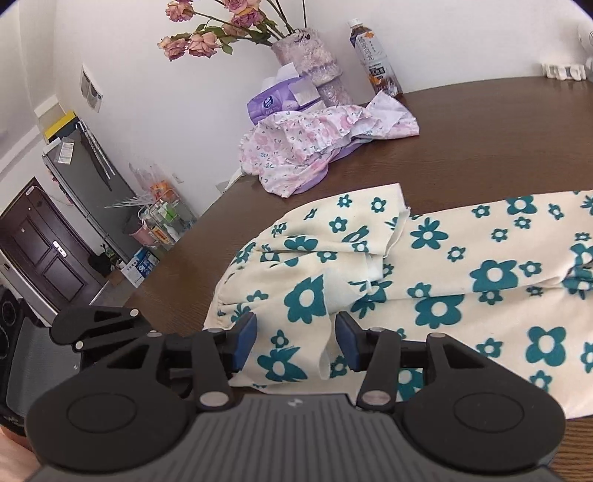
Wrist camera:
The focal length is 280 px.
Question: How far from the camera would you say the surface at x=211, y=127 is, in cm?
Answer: 110.0 centimetres

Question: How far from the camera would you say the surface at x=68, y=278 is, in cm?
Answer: 324.8 centimetres

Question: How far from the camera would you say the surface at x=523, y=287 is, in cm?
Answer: 12.6 centimetres

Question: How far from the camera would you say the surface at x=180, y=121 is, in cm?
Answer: 117.8 centimetres

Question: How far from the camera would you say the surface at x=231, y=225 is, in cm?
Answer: 44.1 centimetres

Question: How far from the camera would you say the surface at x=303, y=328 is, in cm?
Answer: 15.4 centimetres

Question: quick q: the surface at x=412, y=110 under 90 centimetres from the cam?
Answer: yes

